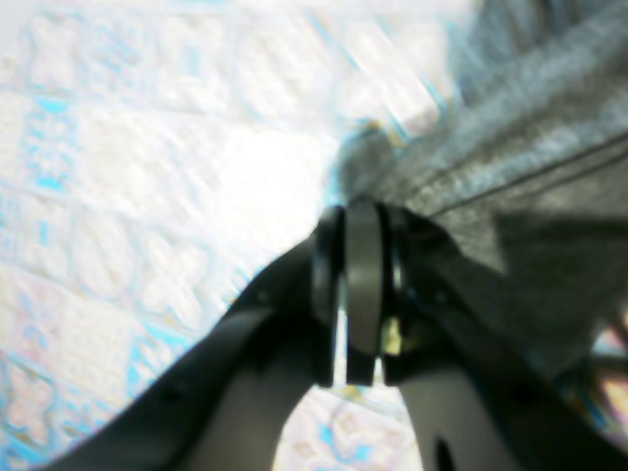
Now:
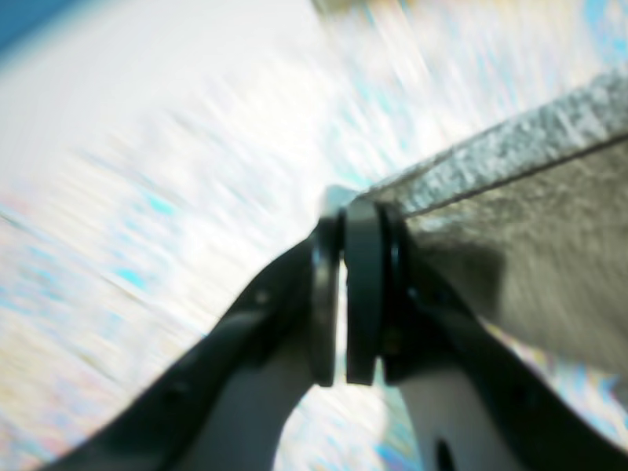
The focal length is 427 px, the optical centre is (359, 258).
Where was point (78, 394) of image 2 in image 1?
[34, 302]
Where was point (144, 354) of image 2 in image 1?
[72, 248]
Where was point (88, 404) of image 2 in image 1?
[42, 309]
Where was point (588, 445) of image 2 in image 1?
on the gripper
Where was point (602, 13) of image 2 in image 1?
out of view
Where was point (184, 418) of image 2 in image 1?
on the gripper
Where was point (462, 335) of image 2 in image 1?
on the gripper
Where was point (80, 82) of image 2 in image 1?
out of view
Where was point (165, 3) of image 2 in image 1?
out of view
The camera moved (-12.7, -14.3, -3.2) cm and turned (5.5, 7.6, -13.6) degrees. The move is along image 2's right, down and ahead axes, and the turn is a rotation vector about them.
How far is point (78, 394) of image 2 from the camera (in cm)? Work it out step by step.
Match in image 1: (34, 302)
Lens distortion: small
Corrected for the turn = (34, 302) rotated by (-5.5, -7.6, 13.6) degrees = (-75, 256)
Parallax in x = -75 - 78 = -153 px
Pixels from centre = -75 - 359 = -434 px
Depth = (focal length · move right - pixels from centre · move ahead) / parallax = (427 · (-12.7) - (-434) · (-3.2)) / (-153) = (-5422.9 - 1388.8) / (-153) = -6811.7 / (-153) = 44.5 cm
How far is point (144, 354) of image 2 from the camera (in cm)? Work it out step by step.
Match in image 1: (72, 248)
Lens distortion: small
Corrected for the turn = (72, 248) rotated by (-5.5, -7.6, 13.6) degrees = (-9, 209)
Parallax in x = -9 - 144 = -153 px
Pixels from centre = -9 - 359 = -368 px
Depth = (focal length · move right - pixels from centre · move ahead) / parallax = (427 · (-12.7) - (-368) · (-3.2)) / (-153) = (-5422.9 - 1177.6) / (-153) = -6600.5 / (-153) = 43.1 cm
